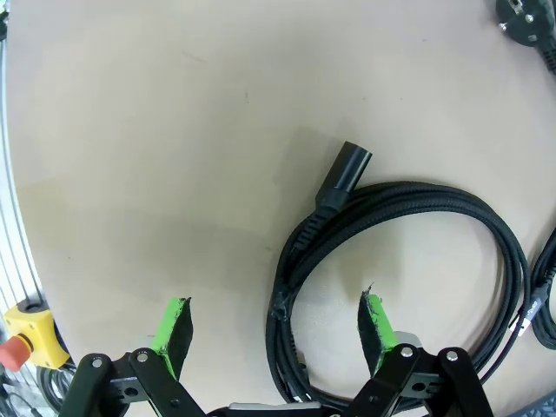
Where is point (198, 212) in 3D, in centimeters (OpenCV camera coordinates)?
(-4.0, -0.2, 15.5)

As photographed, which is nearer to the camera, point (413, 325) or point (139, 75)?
point (139, 75)

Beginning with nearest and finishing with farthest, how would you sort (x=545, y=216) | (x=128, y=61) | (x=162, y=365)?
(x=162, y=365) → (x=128, y=61) → (x=545, y=216)

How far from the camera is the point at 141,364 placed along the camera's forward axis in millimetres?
86

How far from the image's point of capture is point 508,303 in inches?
6.31

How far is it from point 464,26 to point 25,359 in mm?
514

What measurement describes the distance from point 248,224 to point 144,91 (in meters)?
0.087

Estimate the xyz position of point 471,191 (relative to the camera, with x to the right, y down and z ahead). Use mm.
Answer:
(108, -14, 153)

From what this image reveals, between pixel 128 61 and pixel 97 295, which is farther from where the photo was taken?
pixel 97 295

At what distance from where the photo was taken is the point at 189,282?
16.3 centimetres

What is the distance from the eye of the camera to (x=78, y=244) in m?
0.158

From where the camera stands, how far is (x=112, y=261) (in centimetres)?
16.1

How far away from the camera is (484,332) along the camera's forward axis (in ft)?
0.574

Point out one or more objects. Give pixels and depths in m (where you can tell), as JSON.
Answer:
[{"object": "red button", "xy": [14, 353]}, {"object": "counter", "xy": [129, 129], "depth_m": 0.145}]

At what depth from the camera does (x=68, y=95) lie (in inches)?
5.47

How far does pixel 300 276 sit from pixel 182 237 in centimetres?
6.3

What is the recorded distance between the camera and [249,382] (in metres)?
0.180
